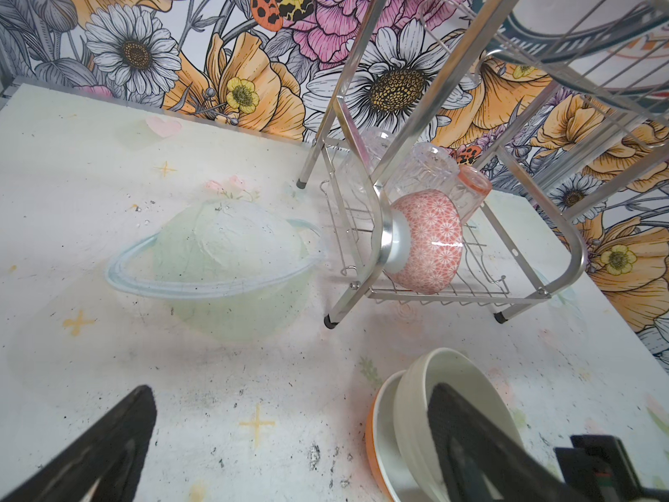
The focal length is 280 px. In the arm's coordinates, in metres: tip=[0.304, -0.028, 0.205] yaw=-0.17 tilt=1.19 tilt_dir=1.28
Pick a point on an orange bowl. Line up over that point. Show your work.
Orange bowl: pixel (374, 429)
Spot straight below the gripper: (218, 461)
Error right in the picture: about 0.126 m
Error up in the picture: about 0.021 m
Picture right, in the arm's axes = (cos(yaw), sin(yaw)) = (cos(-0.17), sin(-0.17)) = (0.986, -0.169)
Picture up, in the arm's axes = (-sin(yaw), cos(yaw)) = (0.169, 0.986)
Move = error right * picture right + error up * picture up = 0.126 * (0.986, -0.169) + 0.021 * (0.169, 0.986) = (0.128, -0.001) m
Target = tip + move = (0.304, -0.028) + (0.128, -0.001) = (0.432, -0.029) m
Length of the move = sqrt(0.128^2 + (-0.001)^2) = 0.128 m
Lined up already (within 0.02 m)? 0.128 >= 0.02, so no
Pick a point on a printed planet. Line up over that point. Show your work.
Printed planet: pixel (215, 260)
Spot straight below the gripper: (218, 461)
Error right in the picture: about -0.036 m
Error up in the picture: about 0.186 m
Picture right, in the arm's axes = (cos(yaw), sin(yaw)) = (cos(-0.17), sin(-0.17)) = (0.986, -0.169)
Picture up, in the arm's axes = (-sin(yaw), cos(yaw)) = (0.169, 0.986)
Move = error right * picture right + error up * picture up = -0.036 * (0.986, -0.169) + 0.186 * (0.169, 0.986) = (-0.004, 0.189) m
Target = tip + move = (0.304, -0.028) + (-0.004, 0.189) = (0.300, 0.161) m
Length of the move = sqrt((-0.004)^2 + 0.189^2) = 0.189 m
Lined up already (within 0.02 m)? 0.189 >= 0.02, so no
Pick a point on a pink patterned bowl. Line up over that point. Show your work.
Pink patterned bowl: pixel (428, 247)
Spot straight below the gripper: (218, 461)
Error right in the picture: about 0.168 m
Error up in the picture: about 0.159 m
Picture right, in the arm's axes = (cos(yaw), sin(yaw)) = (cos(-0.17), sin(-0.17)) = (0.986, -0.169)
Picture up, in the arm's axes = (-sin(yaw), cos(yaw)) = (0.169, 0.986)
Move = error right * picture right + error up * picture up = 0.168 * (0.986, -0.169) + 0.159 * (0.169, 0.986) = (0.193, 0.128) m
Target = tip + move = (0.304, -0.028) + (0.193, 0.128) = (0.497, 0.100) m
Length of the move = sqrt(0.193^2 + 0.128^2) = 0.232 m
Lined up already (within 0.02 m)? 0.232 >= 0.02, so no
